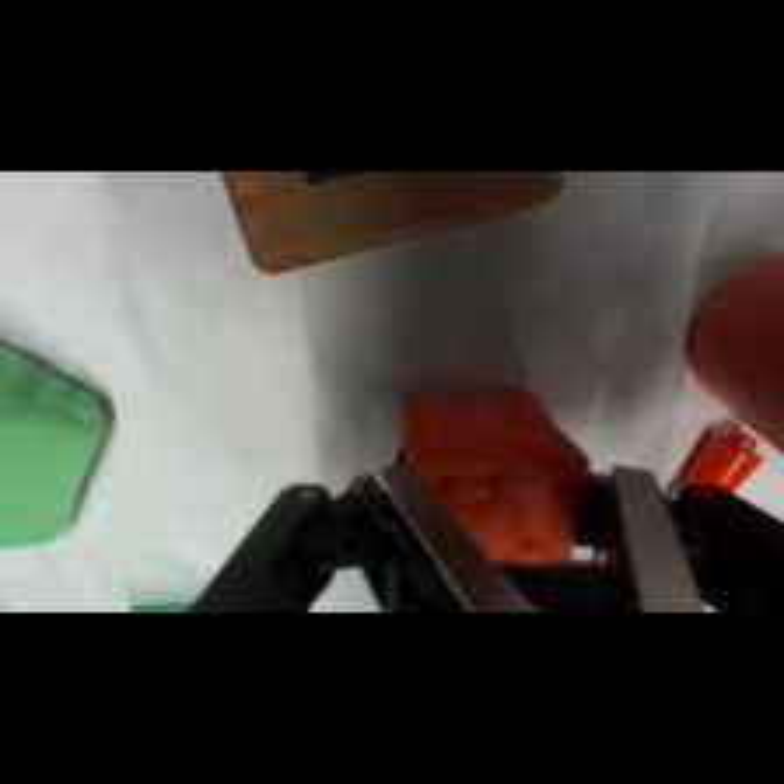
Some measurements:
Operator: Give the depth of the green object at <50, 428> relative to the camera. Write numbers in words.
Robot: One hundred fifty-five millimetres
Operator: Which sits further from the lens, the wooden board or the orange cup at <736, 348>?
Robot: The orange cup
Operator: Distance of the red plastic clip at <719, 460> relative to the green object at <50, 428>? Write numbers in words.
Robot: Two hundred fifty-seven millimetres
